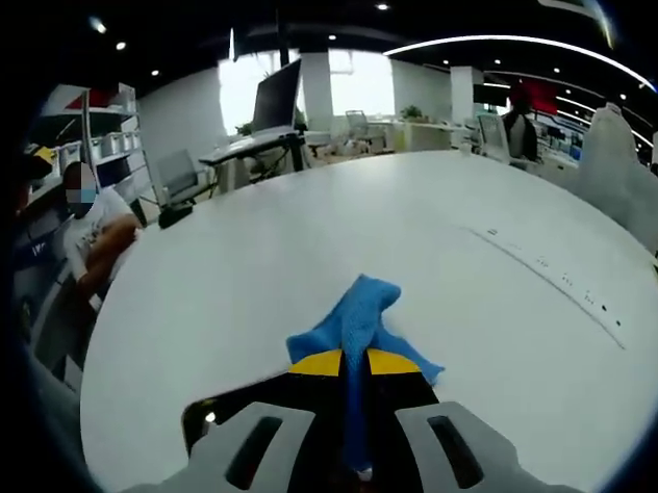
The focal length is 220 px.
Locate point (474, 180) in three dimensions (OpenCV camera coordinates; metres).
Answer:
(0.345, -0.164, 0.428)

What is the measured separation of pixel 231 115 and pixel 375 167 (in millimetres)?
4050

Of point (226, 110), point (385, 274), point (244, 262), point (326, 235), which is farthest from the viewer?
point (226, 110)

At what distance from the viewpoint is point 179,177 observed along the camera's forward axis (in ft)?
7.061

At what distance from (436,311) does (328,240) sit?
15.3 cm

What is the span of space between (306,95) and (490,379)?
16.148 ft

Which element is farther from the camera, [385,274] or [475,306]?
[385,274]

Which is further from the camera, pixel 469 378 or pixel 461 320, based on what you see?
pixel 461 320

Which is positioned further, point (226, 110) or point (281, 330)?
point (226, 110)

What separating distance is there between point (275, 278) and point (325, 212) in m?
0.152

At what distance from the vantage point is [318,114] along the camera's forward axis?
13.228 feet

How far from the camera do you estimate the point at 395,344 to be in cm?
11.6

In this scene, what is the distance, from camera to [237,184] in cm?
191.1

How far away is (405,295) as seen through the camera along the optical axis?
17.9 centimetres

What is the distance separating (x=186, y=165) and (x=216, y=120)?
1.671 metres

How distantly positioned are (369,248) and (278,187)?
321mm

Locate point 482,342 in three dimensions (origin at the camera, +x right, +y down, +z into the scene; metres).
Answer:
(0.114, 0.072, 0.124)

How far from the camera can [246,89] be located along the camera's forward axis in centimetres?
314.5

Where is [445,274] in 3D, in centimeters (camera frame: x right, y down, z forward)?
(11.3, 2.7, 19.3)

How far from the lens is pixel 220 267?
25.0cm

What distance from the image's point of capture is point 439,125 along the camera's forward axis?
9.844ft

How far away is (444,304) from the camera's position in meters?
0.163

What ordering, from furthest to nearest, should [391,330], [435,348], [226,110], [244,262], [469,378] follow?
1. [226,110]
2. [244,262]
3. [391,330]
4. [435,348]
5. [469,378]
